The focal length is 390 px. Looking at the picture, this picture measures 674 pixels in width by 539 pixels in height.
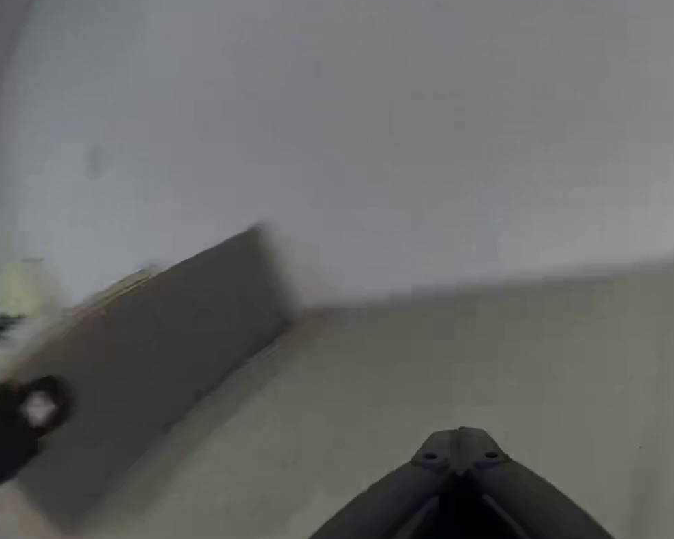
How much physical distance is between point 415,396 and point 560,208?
64.9 cm

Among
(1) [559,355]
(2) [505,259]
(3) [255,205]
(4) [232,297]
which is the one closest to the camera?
(1) [559,355]

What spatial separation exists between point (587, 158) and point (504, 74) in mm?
316

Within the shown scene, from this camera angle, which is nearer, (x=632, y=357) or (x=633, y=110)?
(x=632, y=357)

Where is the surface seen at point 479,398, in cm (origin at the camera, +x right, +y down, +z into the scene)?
(23.4, 22.2, 60.0)

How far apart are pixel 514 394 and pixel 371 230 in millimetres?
777

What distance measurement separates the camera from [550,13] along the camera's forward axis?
74.0cm

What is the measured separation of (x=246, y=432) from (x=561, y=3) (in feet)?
4.21

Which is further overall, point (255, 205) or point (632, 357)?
point (255, 205)

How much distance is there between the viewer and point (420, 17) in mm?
919

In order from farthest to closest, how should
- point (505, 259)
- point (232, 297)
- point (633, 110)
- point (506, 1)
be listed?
point (232, 297), point (505, 259), point (506, 1), point (633, 110)

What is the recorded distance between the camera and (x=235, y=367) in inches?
46.02

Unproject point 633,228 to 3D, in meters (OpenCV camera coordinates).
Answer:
(0.777, -0.118, 0.812)

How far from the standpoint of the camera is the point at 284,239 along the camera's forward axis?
1.46 m

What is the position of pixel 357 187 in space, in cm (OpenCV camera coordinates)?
(6.0, -25.7, 121.5)

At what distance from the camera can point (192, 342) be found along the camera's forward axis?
1073 mm

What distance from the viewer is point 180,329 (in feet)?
3.45

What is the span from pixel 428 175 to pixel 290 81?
1.846ft

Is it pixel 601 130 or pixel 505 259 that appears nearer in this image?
pixel 601 130

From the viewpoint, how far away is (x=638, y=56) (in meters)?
0.66

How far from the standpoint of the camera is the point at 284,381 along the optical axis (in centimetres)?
98.3

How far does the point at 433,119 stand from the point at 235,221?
901 millimetres

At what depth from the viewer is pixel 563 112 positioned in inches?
32.17
